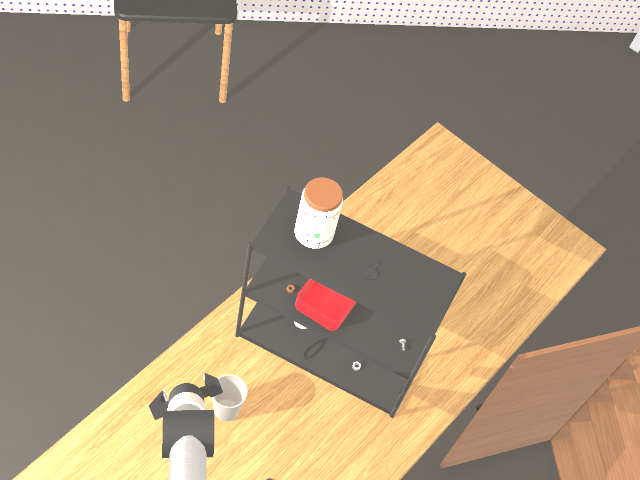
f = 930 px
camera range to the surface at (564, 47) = 422 centimeters
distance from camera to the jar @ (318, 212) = 191 centimeters
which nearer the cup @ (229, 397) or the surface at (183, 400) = the surface at (183, 400)
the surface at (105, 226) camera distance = 335 centimeters
